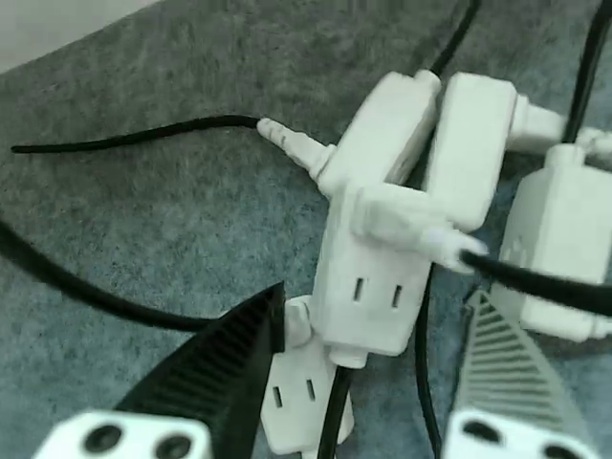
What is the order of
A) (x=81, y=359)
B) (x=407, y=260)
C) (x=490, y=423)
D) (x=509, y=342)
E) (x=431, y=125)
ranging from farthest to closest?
(x=81, y=359)
(x=431, y=125)
(x=407, y=260)
(x=509, y=342)
(x=490, y=423)

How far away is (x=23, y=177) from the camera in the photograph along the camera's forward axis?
0.206 meters

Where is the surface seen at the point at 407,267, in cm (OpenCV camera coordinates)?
(2.9, 1.0, 12.3)

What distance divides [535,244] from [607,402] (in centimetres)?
6.2

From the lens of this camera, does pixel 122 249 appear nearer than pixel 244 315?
No

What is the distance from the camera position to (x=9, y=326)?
0.631ft

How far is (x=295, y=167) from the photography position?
177 millimetres

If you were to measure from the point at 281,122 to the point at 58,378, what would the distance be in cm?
14.3

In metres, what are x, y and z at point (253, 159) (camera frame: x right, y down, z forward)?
(-0.022, -0.030, 0.182)

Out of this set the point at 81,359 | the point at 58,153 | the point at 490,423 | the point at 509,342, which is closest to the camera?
the point at 490,423

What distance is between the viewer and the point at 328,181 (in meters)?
0.145

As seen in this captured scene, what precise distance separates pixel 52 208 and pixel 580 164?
0.211 metres

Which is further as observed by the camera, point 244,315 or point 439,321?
point 439,321

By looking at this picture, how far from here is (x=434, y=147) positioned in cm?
14.1

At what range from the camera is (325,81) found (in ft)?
0.594

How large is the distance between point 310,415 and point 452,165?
9.1 centimetres

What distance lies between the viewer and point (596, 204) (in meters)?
0.124

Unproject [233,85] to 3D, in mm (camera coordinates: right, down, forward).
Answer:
(-32, -64, 190)

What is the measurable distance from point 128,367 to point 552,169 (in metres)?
0.170

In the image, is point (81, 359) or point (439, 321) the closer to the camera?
point (439, 321)

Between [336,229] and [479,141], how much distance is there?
54 mm

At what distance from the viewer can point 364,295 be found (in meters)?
0.123

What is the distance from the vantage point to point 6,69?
221mm
